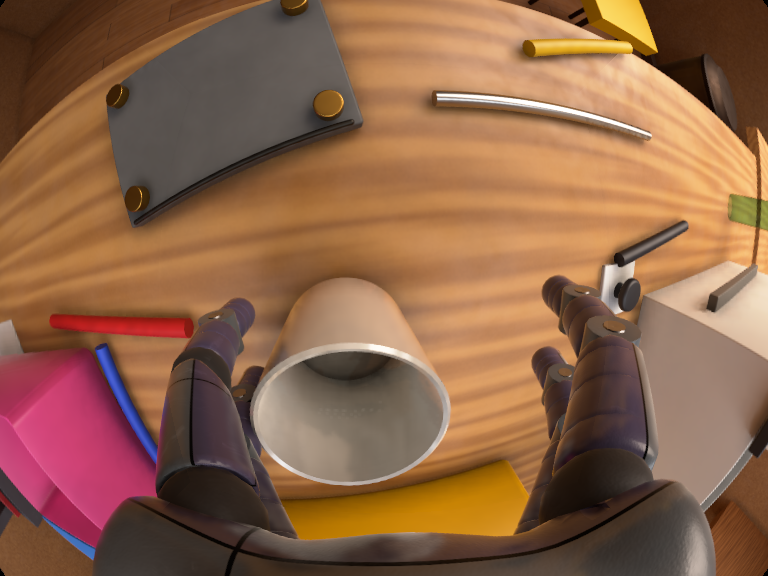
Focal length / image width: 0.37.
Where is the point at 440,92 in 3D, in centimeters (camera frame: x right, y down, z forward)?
(3.7, -12.8, 15.6)

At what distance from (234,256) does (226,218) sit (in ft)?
0.089

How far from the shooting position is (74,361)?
0.150 meters

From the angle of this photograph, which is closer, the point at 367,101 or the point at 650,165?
the point at 367,101

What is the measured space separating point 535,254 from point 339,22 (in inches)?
9.25

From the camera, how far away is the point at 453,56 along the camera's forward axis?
0.157 metres

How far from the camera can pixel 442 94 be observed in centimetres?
15.6

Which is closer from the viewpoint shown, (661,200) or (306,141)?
(306,141)

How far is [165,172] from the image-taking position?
0.142m

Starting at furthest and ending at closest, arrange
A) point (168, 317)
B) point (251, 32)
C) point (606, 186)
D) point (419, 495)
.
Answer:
1. point (419, 495)
2. point (606, 186)
3. point (168, 317)
4. point (251, 32)

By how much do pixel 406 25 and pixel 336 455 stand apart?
288 millimetres

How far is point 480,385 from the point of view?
0.803ft

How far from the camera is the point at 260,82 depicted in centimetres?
13.6

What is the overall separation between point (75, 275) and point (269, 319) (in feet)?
0.696

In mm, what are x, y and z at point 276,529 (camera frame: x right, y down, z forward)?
(-33, 74, 61)

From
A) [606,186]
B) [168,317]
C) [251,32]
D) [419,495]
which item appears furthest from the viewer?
[419,495]

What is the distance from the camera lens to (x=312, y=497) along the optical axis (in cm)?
26.9

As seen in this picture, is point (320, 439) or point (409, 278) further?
point (409, 278)

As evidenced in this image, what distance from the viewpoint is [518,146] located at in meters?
0.184

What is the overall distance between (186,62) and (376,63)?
0.134 meters

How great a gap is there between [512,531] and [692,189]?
1.663ft

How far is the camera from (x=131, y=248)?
0.535ft

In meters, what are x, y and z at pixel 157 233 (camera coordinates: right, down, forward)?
(-0.169, -0.041, 0.165)
